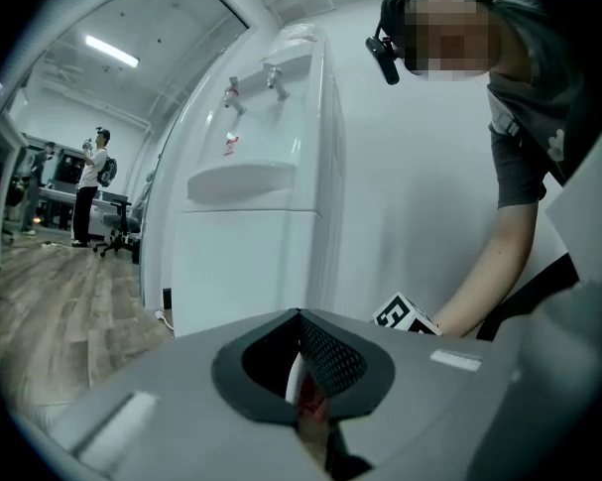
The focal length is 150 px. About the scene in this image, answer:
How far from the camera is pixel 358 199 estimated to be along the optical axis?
1.348ft

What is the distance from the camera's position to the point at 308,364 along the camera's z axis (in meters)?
0.090

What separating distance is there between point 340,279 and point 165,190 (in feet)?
2.658

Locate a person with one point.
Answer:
(89,183)

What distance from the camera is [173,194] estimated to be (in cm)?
53.9

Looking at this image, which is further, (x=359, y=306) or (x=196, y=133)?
(x=196, y=133)

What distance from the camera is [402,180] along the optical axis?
0.362m

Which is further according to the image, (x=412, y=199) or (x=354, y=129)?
(x=354, y=129)

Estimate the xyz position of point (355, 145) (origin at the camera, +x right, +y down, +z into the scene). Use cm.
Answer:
(17.9, -31.3, 42.5)

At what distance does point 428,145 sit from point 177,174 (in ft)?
3.259

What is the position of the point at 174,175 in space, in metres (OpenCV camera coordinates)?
(-0.590, -0.302, 0.537)

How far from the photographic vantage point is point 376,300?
0.371 meters

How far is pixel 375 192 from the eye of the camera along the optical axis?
15.48 inches

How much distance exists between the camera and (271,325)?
0.081 meters

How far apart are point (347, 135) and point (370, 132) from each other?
7.8 centimetres

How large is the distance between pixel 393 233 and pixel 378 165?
21.1 centimetres

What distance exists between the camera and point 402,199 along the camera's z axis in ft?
1.184

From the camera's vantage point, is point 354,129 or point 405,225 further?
point 354,129
